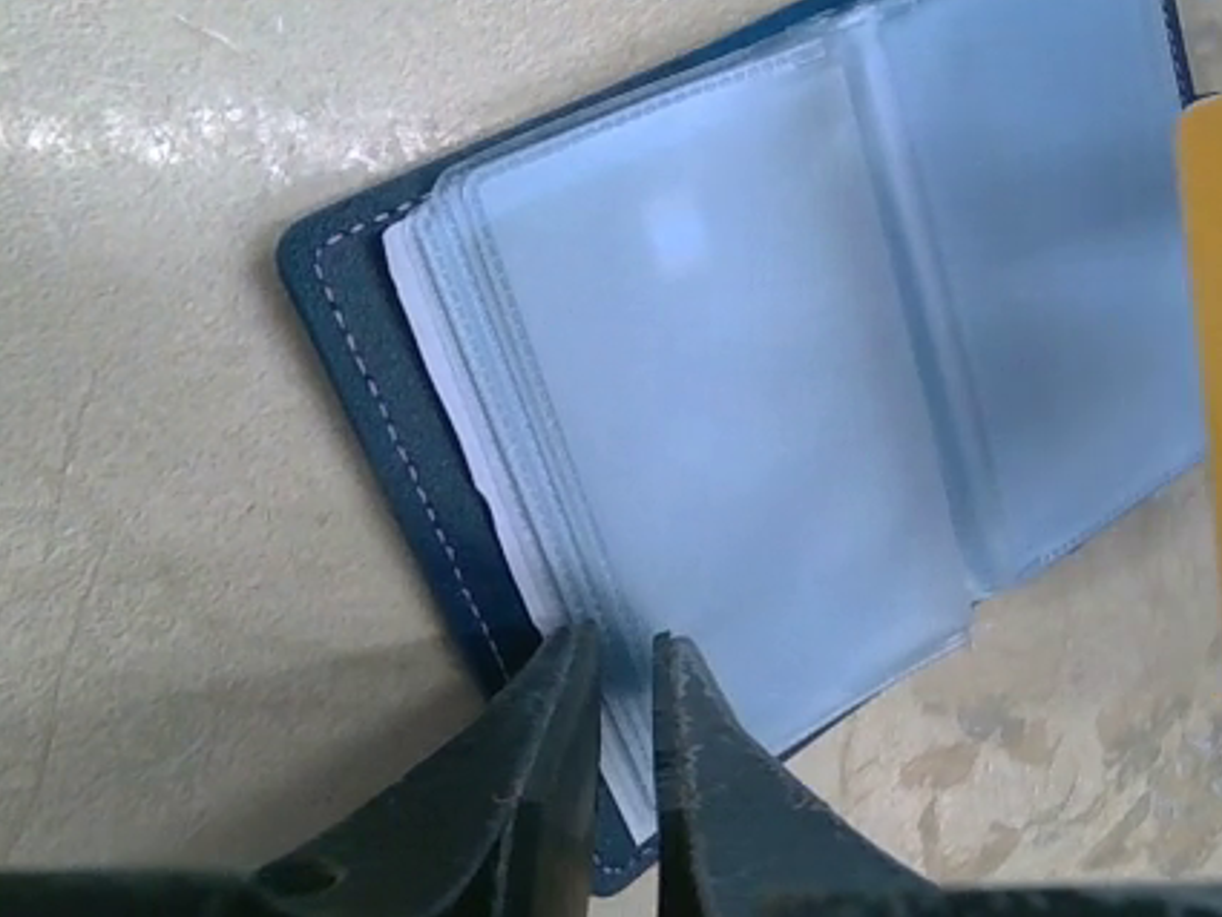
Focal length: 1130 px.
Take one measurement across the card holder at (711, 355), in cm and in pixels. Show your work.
Physical span ≈ 9.6 cm
Opposite edges: (702, 50), (968, 608)
Span in the image = √((968 − 702)² + (608 − 50)²) = 618 px
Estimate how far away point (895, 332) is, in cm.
16.6
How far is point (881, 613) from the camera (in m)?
0.173
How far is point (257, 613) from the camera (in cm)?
13.1
